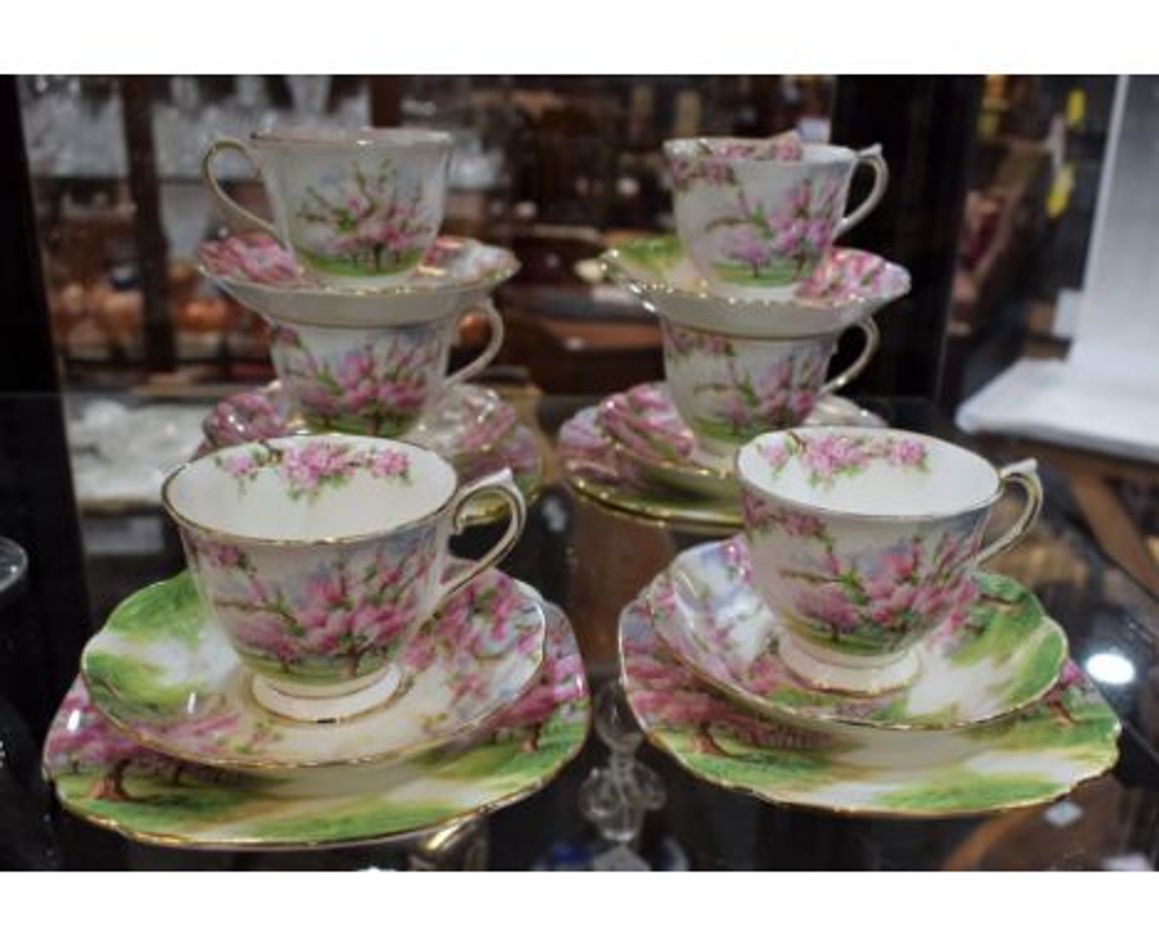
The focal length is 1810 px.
How far back from the lens is the teacup foot ring at 328,702? No need to be exact. -> 54cm from the camera.
how far away is the saucer at 313,813 from the camera in this shot
No need to be exact. -> Around 51cm.
The teacup at 325,558 width? No need to be exact. -> Somewhere near 10cm.
How long is the saucer at 313,813 from one end to the other? No need to be exact. -> That's around 15cm.
Length of the teacup foot ring at 328,702 (longest side)? No need to be exact. -> Roughly 4cm.
Work out how far the teacup at 325,558 is from the camera's viewpoint. No need to be exact. -> 52cm, roughly.
